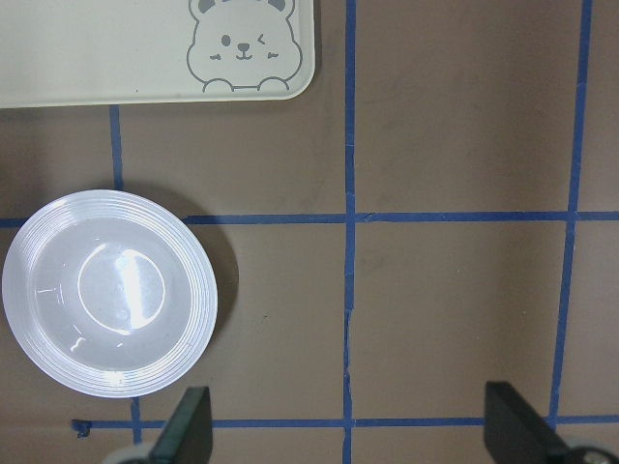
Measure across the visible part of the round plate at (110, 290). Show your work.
Actual size: about 22.3 cm
Edges: (109, 190), (109, 396)
Size in pixels = 396 - 190 = 206 px
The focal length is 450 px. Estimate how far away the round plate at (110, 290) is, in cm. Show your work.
Depth = focal length * actual size / size in pixels = 450 * 22.3 / 206 = 48.7 cm
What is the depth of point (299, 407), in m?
0.514
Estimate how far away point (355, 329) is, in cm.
49.9
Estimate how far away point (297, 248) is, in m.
0.484
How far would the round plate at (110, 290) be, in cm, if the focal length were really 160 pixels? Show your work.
Depth = focal length * actual size / size in pixels = 160 * 22.3 / 206 = 17.3 cm
